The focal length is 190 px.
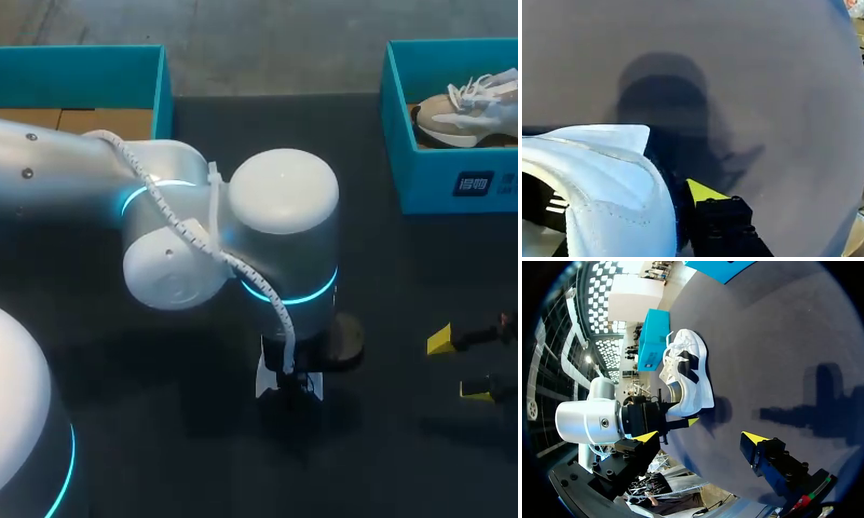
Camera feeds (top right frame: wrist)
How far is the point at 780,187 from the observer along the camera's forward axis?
0.17 metres

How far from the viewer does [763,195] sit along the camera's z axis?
0.530ft

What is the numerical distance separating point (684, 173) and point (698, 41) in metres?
0.10

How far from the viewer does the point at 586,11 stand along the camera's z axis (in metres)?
0.13

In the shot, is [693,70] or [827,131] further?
[827,131]

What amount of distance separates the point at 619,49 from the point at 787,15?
0.563ft

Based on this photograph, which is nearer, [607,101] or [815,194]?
[607,101]

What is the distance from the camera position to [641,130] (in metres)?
0.13

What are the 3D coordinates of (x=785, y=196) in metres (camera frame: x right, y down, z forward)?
(0.091, 0.067, 0.166)

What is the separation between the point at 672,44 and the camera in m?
0.14

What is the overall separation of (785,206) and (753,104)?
4.20 inches

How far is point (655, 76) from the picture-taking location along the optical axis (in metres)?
0.14

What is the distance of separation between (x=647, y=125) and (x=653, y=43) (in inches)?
2.52

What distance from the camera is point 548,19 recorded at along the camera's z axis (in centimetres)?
11.9

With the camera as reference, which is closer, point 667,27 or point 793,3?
point 667,27

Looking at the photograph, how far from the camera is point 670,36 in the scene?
0.14 metres

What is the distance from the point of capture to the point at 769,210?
16.4cm

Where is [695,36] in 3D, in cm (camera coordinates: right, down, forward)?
(0.4, -7.4, 14.4)

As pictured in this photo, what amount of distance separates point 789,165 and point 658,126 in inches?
4.92

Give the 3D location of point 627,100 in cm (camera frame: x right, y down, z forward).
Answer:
(-4.9, -2.1, 13.8)

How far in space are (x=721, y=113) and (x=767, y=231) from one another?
5.10 inches
